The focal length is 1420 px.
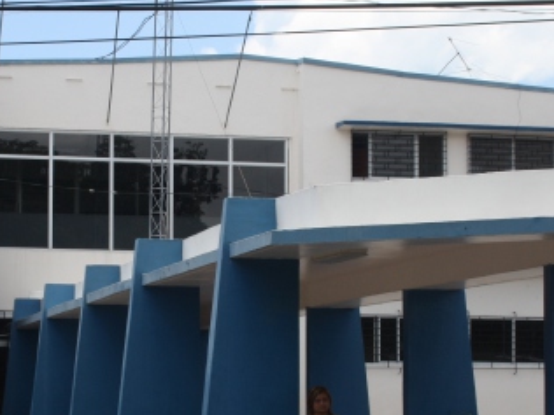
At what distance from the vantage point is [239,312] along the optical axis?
43.7 feet

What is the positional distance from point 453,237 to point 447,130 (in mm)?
19396

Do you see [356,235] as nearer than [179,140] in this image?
Yes

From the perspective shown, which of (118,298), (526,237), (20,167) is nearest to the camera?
(526,237)

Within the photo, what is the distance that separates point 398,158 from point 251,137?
3.22 meters

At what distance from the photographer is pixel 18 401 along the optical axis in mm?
27605

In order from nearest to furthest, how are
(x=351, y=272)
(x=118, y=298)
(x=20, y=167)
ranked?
(x=351, y=272) < (x=118, y=298) < (x=20, y=167)

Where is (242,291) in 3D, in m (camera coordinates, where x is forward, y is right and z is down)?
(13.38, -0.32, 0.79)

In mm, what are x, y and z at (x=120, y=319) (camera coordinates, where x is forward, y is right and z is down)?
(20288, -2253, 1610)

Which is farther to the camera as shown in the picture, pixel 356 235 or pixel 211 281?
pixel 211 281

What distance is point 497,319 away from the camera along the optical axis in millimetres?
31103

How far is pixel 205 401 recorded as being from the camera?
43.6 ft

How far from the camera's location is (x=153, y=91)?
93.2ft

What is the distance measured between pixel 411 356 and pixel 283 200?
5.28 m

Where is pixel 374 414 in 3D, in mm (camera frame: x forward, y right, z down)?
(29704, 2038, 4333)

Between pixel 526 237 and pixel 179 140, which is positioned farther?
pixel 179 140

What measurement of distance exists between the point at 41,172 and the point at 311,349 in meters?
10.7

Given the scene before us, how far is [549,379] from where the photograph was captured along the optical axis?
48.1 feet

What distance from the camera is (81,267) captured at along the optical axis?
29.2 metres

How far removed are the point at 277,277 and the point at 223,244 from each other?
0.64 metres

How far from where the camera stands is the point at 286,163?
30245mm

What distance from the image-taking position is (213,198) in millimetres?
29859

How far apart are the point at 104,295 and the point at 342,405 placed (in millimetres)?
4040
